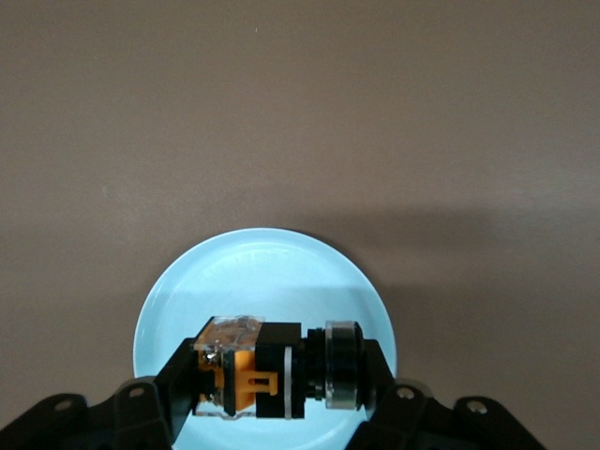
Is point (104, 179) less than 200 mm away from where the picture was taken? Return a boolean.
False
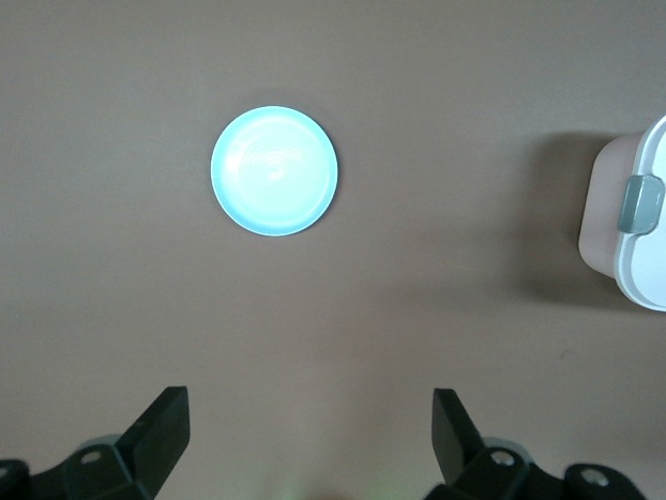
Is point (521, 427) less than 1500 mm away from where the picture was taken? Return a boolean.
True
